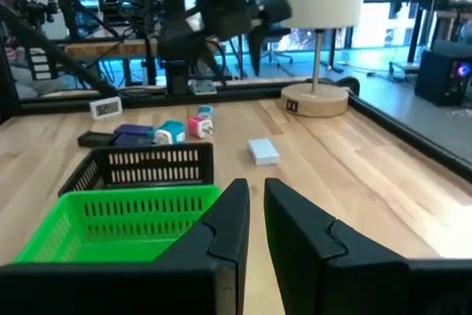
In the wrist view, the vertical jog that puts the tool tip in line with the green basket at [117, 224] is 14 centimeters down.
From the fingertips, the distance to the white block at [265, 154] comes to 37 centimeters.
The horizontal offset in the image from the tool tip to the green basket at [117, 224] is 13 centimeters left.
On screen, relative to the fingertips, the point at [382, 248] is lower.
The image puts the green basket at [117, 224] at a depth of 32 centimeters.
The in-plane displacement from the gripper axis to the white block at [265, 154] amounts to 4 centimeters right and 13 centimeters down.
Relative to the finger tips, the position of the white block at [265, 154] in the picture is higher.
